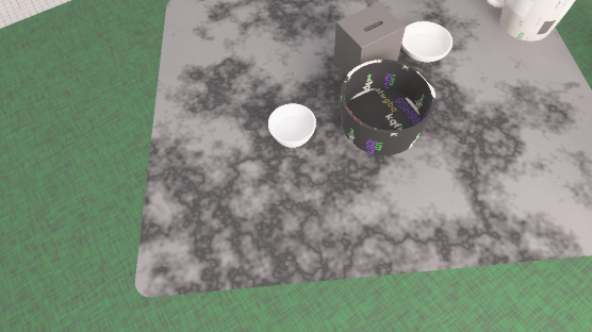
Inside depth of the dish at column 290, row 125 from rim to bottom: 0.6in
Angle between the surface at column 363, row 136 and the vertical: 3 degrees
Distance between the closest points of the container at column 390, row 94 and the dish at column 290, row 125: 1.1in
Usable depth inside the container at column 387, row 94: 1.7in
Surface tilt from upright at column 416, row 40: 90 degrees
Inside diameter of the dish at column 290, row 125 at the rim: 1.9in
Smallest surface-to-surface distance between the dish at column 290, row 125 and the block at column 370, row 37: 2.9in
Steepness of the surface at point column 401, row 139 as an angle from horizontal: 88 degrees
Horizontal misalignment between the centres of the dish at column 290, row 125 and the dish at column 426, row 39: 8.2in
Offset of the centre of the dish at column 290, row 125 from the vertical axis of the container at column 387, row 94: 4.0in
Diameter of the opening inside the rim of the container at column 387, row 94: 3.6in
